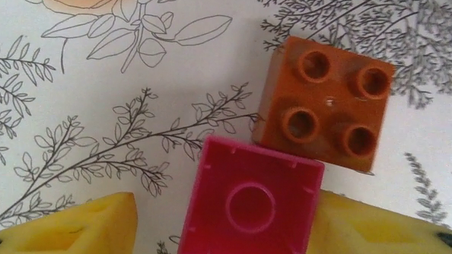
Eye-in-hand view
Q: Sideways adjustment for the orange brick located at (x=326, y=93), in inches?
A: right: 1.2
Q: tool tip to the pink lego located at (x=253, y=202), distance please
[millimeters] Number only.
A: 21
